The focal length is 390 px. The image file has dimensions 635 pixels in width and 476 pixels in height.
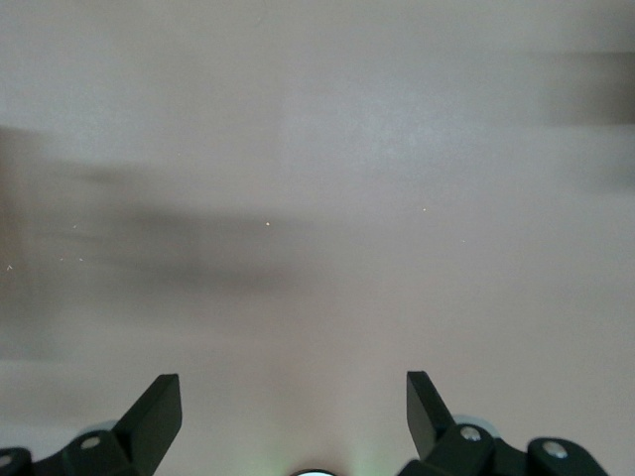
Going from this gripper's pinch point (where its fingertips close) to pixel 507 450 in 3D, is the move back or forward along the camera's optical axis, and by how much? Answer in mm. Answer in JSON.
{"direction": "back", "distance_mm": 58}

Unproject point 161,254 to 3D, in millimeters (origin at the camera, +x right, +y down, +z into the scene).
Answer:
(-260, 24, 627)

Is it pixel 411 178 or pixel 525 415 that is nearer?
pixel 411 178

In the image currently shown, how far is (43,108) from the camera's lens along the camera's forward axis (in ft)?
1.923

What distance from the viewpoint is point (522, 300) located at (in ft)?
2.054

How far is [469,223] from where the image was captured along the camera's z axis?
60.4 cm

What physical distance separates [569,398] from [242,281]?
595 millimetres

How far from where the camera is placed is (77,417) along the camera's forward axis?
2.268 ft

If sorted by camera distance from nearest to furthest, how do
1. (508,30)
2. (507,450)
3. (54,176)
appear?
(507,450) → (508,30) → (54,176)

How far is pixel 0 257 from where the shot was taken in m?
0.634

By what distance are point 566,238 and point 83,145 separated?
77.4cm

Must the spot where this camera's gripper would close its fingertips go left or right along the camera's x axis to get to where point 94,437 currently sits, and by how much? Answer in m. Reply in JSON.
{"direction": "left", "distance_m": 0.052}

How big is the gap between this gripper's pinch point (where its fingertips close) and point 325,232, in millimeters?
455

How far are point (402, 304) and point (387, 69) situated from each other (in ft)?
1.203

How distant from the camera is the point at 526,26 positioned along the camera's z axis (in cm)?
54.7

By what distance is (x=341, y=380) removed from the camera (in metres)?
0.662

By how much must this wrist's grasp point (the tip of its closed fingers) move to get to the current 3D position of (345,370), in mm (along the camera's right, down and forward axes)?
(55, 165, 494)

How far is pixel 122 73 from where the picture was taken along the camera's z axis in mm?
574

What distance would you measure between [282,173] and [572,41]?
0.464 m

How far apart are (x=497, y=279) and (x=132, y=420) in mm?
608

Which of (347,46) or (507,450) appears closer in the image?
(507,450)

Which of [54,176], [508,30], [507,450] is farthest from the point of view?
[54,176]

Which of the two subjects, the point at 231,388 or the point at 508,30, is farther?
the point at 231,388

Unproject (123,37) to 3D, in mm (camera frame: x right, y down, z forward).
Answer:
(-292, -301, 564)

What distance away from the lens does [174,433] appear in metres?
0.147

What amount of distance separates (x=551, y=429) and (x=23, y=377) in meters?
0.940

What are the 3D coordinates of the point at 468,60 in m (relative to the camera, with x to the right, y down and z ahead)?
(0.218, -0.262, 0.558)
